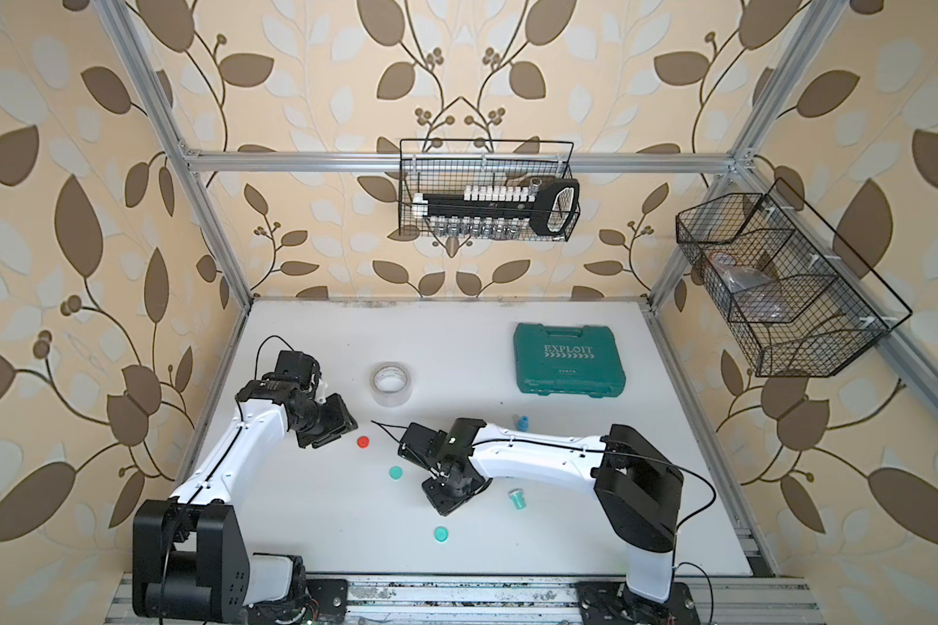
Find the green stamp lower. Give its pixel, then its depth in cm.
(517, 496), 86.8 cm
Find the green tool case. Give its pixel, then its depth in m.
(548, 360), 1.043 m
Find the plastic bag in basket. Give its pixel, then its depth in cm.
(757, 296), 71.3 cm
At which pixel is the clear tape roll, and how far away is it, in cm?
(391, 383), 104.3 cm
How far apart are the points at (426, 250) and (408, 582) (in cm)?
76.6
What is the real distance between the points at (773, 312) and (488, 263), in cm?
62.4
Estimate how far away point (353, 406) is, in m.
1.067
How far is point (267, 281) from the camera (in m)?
1.224
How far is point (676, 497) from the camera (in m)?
0.504
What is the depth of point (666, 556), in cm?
54.1
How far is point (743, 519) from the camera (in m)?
0.893
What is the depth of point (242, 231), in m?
1.090
